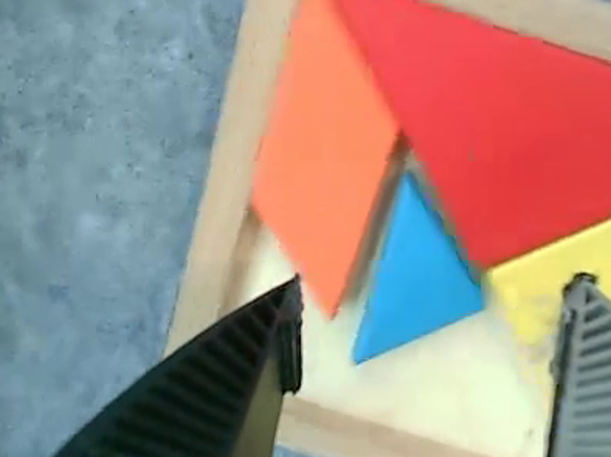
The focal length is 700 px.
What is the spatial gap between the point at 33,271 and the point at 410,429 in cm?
9.9

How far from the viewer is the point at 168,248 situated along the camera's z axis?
0.166m

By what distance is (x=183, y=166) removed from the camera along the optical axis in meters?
0.156

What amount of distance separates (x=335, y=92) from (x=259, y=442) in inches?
2.58

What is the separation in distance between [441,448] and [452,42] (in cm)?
10.2

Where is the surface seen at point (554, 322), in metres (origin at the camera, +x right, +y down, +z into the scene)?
(0.053, 0.020, 0.148)

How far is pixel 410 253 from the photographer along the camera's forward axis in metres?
0.146

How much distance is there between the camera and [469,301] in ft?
0.489

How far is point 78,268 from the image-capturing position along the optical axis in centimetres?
17.2

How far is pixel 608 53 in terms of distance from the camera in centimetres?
12.4

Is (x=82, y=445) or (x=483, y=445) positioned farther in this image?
(x=483, y=445)

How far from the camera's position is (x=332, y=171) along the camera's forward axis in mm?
141

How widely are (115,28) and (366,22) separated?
0.053 meters

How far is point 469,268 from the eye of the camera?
14.7 centimetres

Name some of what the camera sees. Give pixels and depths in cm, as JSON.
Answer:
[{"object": "pale bare floor", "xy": [469, 378], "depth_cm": 16.7}]

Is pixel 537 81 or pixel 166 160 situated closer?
pixel 537 81

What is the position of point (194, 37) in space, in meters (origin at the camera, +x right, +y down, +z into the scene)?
(-0.023, -0.039, 0.143)
